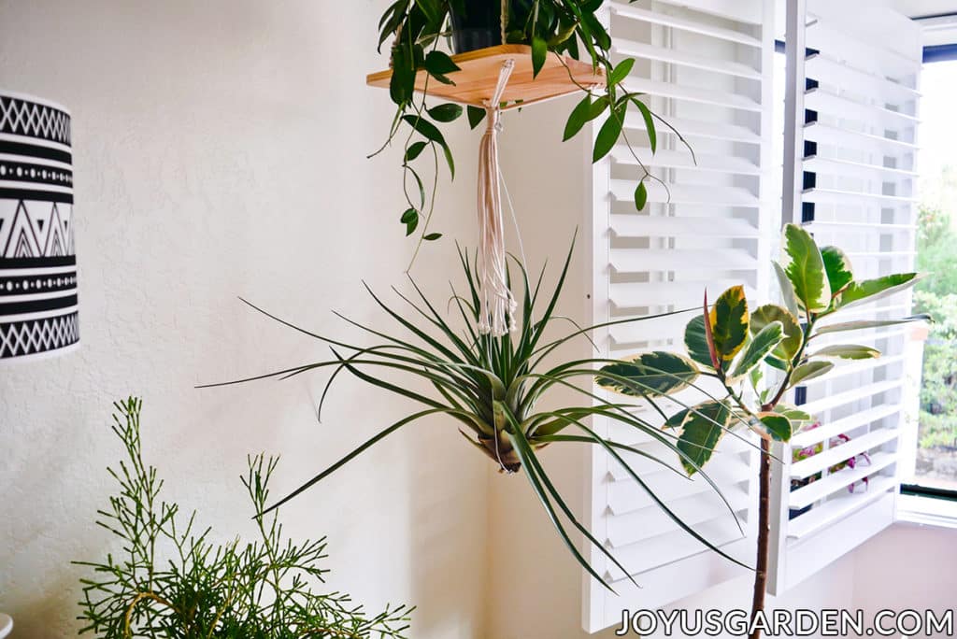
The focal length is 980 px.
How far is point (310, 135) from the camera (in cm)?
133.2
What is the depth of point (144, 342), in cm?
117.6
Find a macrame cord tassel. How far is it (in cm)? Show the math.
Location: (492, 223)
Edge pixels: (492, 333), (503, 64)
Size in the image = sqrt((503 - 492)**2 + (333 - 64)**2) = 269 px
Actual size ~ 31.0 cm
Depth = focal length * actual size / size in the image = 980 * 31.0 / 269 = 112.9 cm
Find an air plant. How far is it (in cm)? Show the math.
Location: (503, 390)
Edge pixels: (249, 305), (735, 519)
Size in the image = sqrt((735 - 249)**2 + (519 - 305)**2) = 531 px
Actual size ~ 62.0 cm
Depth = focal length * actual size / size in the image = 980 * 62.0 / 531 = 114.4 cm
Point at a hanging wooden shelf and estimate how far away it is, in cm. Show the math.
Location: (519, 82)
Edge pixels: (365, 82), (603, 75)
Size in the image = sqrt((603 - 365)**2 + (82 - 75)**2) = 238 px
Actual size ~ 26.8 cm
Depth = focal length * actual size / size in the image = 980 * 26.8 / 238 = 110.4 cm
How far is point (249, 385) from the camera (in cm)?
128.7
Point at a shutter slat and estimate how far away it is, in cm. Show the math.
Location: (684, 58)
Edge pixels: (615, 45), (759, 74)
Size in the image = sqrt((759 - 615)**2 + (74 - 45)**2) = 147 px
Actual size ~ 21.2 cm
Depth = focal length * actual size / size in the image = 980 * 21.2 / 147 = 141.3 cm
